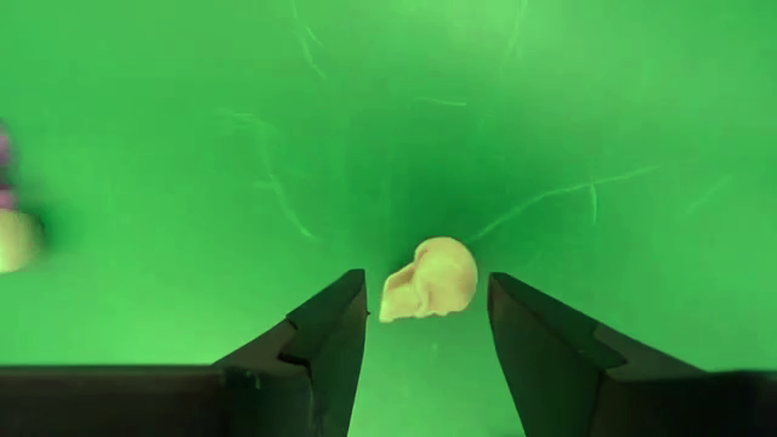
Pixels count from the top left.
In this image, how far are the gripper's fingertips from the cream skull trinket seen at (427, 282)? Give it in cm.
0.4

